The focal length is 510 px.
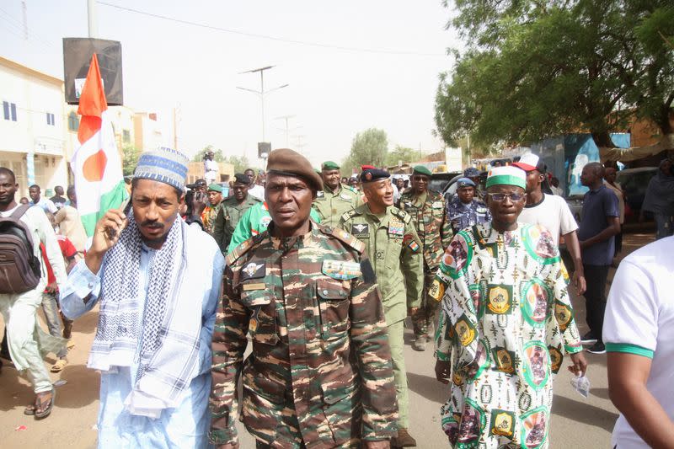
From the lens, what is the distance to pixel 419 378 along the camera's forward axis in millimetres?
5160

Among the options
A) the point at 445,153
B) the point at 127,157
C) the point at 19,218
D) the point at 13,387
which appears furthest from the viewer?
the point at 445,153

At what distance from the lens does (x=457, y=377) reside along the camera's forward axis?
9.43ft

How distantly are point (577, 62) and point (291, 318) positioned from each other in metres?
13.6

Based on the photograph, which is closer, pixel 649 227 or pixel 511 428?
pixel 511 428

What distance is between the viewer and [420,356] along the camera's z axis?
5809 mm

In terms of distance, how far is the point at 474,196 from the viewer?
744 cm

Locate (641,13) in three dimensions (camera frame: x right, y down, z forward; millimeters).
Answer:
(7112, -4938, 11945)

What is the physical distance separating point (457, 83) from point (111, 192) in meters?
15.2

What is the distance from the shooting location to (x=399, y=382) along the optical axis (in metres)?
3.78

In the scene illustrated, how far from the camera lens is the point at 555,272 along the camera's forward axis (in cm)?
278

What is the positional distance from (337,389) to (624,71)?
44.1ft

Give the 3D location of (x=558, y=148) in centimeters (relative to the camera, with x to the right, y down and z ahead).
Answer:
(748, -256, 1730)

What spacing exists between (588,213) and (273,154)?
448 cm

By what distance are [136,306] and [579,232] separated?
16.3ft

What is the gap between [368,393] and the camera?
210cm

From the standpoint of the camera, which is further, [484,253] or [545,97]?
[545,97]

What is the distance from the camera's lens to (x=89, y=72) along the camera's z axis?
13.7 ft

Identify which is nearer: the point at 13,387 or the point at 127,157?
the point at 13,387

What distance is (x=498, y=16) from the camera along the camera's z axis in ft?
54.9

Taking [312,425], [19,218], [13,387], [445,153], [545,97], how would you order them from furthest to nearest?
1. [445,153]
2. [545,97]
3. [13,387]
4. [19,218]
5. [312,425]

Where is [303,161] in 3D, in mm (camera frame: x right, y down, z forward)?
(-141, -268, 2166)

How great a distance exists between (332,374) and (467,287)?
1.09 metres
